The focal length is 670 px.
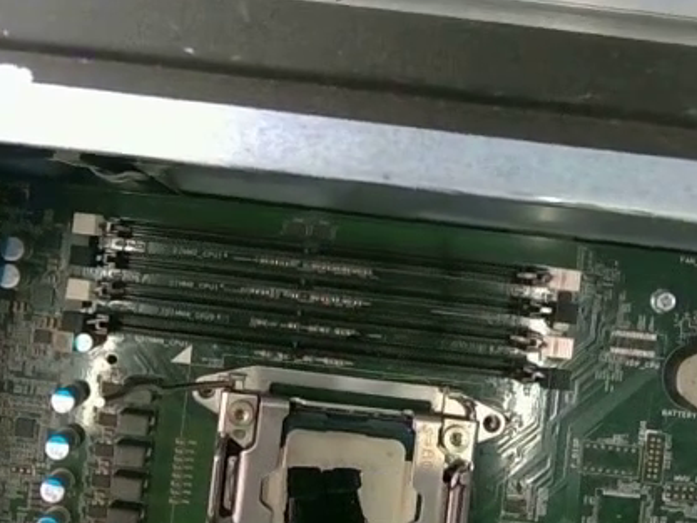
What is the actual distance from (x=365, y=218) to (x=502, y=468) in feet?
0.308

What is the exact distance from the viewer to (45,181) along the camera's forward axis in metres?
0.211

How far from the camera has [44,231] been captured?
0.692 ft

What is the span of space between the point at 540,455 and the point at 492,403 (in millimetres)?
23

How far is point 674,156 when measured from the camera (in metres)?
0.074

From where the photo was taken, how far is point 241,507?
0.210 m

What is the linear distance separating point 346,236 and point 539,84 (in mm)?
150

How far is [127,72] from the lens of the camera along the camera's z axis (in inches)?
2.69

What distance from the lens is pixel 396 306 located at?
8.68 inches

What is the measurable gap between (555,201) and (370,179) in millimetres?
20

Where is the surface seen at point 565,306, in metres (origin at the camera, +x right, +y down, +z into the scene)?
(0.069, 0.014, 0.220)

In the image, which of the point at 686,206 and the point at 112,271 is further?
the point at 112,271

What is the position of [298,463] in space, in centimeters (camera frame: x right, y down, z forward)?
(-1.6, 6.4, 21.0)

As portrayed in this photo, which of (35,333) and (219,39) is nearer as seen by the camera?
(219,39)

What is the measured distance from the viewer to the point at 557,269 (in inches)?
8.69

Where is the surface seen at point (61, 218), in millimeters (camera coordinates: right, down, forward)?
(-95, -14, 211)

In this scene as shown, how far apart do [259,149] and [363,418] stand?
16.0cm

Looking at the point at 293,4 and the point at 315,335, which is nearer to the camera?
the point at 293,4

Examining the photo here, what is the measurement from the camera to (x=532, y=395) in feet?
0.743

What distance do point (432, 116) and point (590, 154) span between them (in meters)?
0.017

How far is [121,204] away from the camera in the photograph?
0.212 meters
